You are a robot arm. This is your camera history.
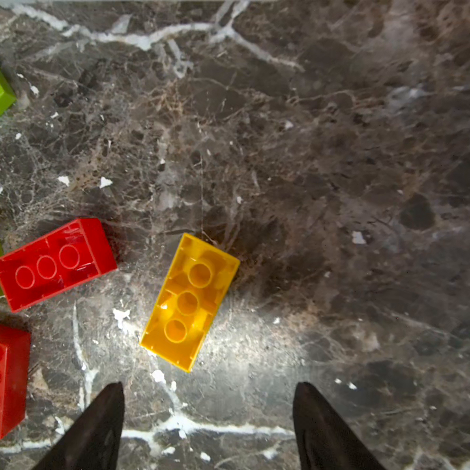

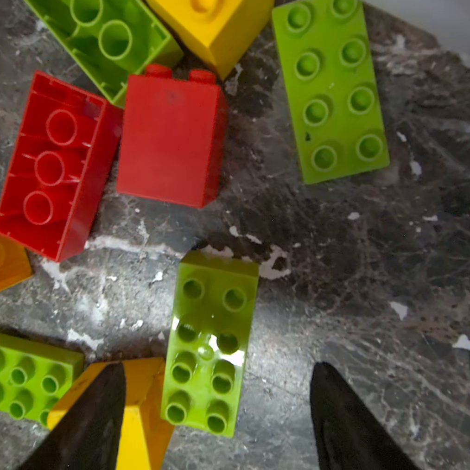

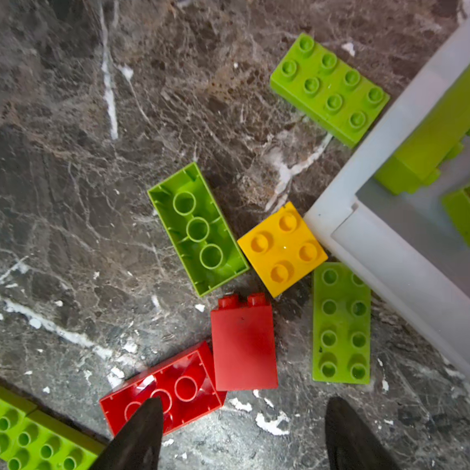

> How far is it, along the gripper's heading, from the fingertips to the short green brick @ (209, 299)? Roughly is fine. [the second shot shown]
3 cm.
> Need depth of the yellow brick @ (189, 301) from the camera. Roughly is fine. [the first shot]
14 cm.
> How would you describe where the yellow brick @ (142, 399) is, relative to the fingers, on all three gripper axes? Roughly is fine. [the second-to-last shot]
3 cm left, 3 cm down, 2 cm forward.
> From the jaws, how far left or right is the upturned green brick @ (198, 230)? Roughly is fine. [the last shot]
2 cm left.
